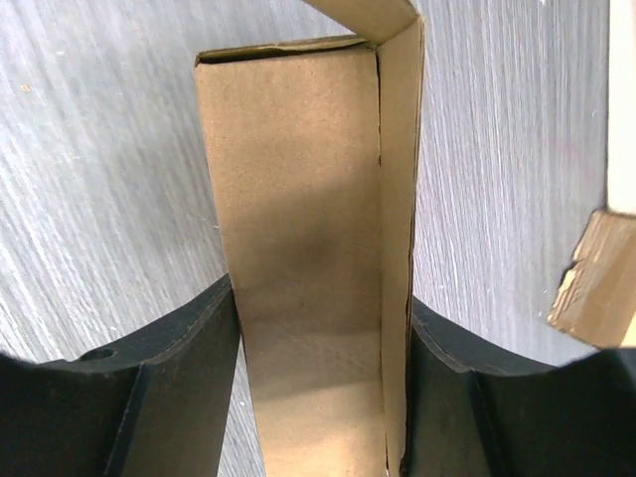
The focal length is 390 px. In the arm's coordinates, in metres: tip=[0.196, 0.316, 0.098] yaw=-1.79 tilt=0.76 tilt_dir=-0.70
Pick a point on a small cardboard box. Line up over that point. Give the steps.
Small cardboard box: at (310, 123)
Where the gripper would land: (312, 285)
Offset right in the image ≈ -0.012 m
Offset up in the image ≈ 0.057 m
Image right, in the arm's axes = (cos(yaw), sin(yaw)) = (cos(-1.79), sin(-1.79)) = (-0.217, -0.976)
Image up, in the arm's axes = (-sin(yaw), cos(yaw)) = (0.976, -0.217)
Move = offset right × image right + offset up × image up = -0.012 × (-0.217, -0.976) + 0.057 × (0.976, -0.217) = (0.058, -0.001) m
Goal = tip + move = (0.196, 0.316) + (0.058, -0.001) = (0.254, 0.315) m
Distance to move = √(0.058² + (-0.001)²) = 0.058 m
Lined up to begin with (within 0.02 m)? 0.058 ≥ 0.02, so no
